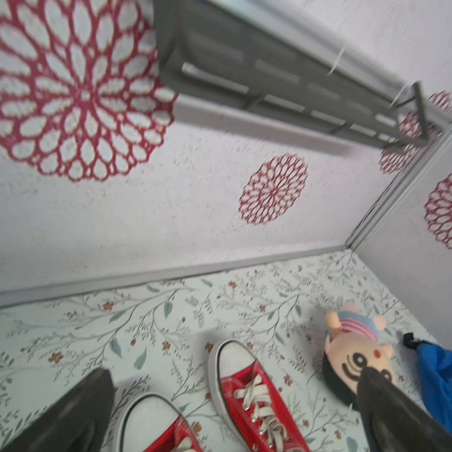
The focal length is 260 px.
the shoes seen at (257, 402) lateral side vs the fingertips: Right.
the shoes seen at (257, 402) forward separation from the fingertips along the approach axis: 15.7 cm.
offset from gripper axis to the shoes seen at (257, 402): 2.3 cm to the right and 26.4 cm down.
